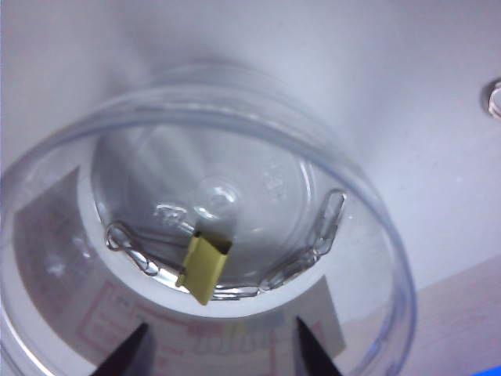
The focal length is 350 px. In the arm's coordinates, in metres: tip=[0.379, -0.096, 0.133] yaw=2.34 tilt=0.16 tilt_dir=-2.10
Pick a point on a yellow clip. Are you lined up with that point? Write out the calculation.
Yellow clip: at (204, 262)
Going straight down, the gripper lands at: (240, 239)
Gap right in the image ≈ -0.013 m
Gap up in the image ≈ -0.007 m
Image right, in the arm's axes = (cos(yaw), sin(yaw)) = (cos(2.34), sin(2.34)) = (-0.696, 0.718)
Image up, in the arm's axes = (-sin(yaw), cos(yaw)) = (-0.718, -0.696)
Move = gap right × image right + gap up × image up = -0.013 × (-0.696, 0.718) + (-0.007) × (-0.718, -0.696) = (0.014, -0.004) m
New position = tip + move = (0.379, -0.096) + (0.014, -0.004) = (0.393, -0.100) m
Length of the move = √(0.014² + (-0.004)²) = 0.015 m
Lined up (within 0.02 m)? 0.015 < 0.02, so yes
